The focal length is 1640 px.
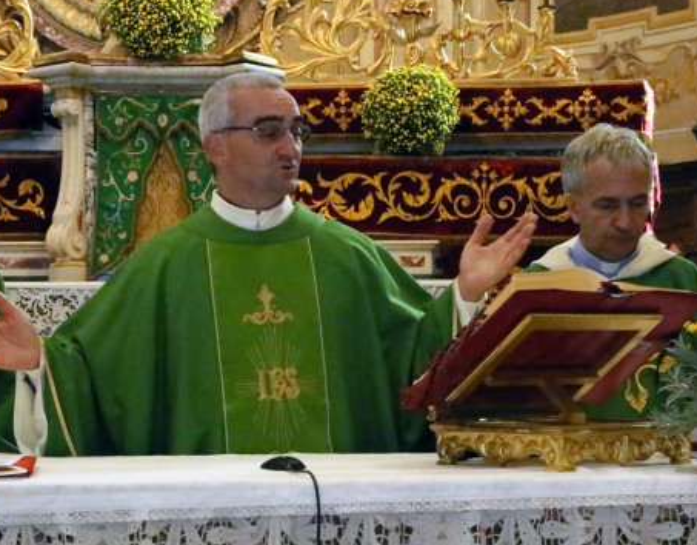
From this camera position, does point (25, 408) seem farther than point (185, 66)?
No

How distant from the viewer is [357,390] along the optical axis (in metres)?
4.19

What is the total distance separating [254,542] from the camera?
8.98 feet

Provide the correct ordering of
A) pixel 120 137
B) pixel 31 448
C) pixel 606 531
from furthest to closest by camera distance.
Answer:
pixel 120 137
pixel 31 448
pixel 606 531

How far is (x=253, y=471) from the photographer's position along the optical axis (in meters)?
2.89

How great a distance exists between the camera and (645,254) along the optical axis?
4.20 m

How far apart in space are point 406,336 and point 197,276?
57 cm

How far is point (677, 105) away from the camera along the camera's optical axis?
491 inches

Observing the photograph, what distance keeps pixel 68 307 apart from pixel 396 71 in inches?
61.4

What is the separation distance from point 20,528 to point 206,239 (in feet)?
5.72

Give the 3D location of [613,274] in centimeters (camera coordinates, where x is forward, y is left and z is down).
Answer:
(417, -67, 1)

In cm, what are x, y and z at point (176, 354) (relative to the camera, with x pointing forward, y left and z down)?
(414, 44, 21)

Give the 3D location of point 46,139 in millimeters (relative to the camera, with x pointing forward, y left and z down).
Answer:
(6109, 1125, -497)

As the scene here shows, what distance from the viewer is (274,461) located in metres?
2.97

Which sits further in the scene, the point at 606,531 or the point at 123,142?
the point at 123,142

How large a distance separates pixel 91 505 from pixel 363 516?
457 mm

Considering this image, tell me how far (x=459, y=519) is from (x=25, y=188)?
3423 millimetres

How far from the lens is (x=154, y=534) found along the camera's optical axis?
8.88ft

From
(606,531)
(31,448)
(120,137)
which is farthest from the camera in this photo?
(120,137)

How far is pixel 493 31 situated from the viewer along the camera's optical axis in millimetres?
6737

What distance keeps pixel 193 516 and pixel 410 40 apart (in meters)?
4.10

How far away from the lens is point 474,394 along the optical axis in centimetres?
326
